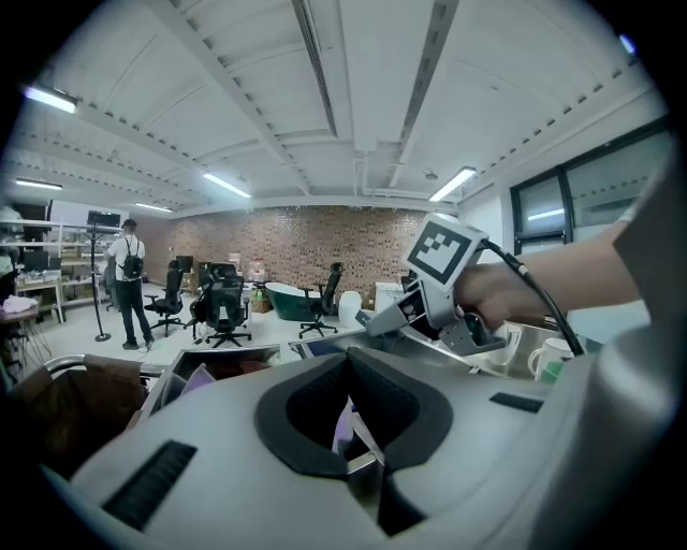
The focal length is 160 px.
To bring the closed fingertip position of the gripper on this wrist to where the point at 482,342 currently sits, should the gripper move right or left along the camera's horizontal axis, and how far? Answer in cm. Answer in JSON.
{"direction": "right", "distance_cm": 15.4}

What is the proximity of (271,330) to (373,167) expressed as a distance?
3315mm

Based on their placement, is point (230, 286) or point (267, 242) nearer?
point (230, 286)

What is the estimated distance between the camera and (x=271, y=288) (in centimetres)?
304.6

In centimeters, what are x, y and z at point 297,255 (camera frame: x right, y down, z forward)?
(-106.3, -38.6, 356.0)

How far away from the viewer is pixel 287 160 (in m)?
2.175

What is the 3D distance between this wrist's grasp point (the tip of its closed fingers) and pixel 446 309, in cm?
10.8

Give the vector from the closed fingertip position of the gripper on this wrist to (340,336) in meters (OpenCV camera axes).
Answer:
(-0.018, 0.085, 0.226)

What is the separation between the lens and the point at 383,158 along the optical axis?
2.245 metres

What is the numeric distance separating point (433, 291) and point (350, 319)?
2.953 metres

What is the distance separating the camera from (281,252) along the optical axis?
357.4 centimetres

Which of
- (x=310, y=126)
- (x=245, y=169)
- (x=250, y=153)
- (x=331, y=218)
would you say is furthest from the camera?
(x=331, y=218)

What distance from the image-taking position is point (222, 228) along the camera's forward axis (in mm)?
3629

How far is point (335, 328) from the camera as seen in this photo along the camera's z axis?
2.742 metres

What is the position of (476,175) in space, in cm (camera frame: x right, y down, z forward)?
(237.3, -175.9, 222.6)

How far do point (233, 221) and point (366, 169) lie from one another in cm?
350.0

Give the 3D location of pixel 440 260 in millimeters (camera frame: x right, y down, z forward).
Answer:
(99, -12, 155)

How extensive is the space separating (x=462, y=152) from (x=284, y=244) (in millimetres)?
3735

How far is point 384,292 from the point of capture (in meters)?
3.125

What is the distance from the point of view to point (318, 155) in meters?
2.246

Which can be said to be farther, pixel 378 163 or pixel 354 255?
pixel 354 255

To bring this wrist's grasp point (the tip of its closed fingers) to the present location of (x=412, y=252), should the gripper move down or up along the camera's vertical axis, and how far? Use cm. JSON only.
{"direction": "up", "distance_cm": 7.6}

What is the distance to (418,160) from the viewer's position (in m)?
2.179

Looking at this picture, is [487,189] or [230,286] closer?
[230,286]

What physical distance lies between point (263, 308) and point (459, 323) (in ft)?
12.241

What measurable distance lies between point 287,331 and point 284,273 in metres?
1.446

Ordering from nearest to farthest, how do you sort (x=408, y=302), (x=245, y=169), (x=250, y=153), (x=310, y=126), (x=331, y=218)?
(x=408, y=302) → (x=310, y=126) → (x=250, y=153) → (x=245, y=169) → (x=331, y=218)
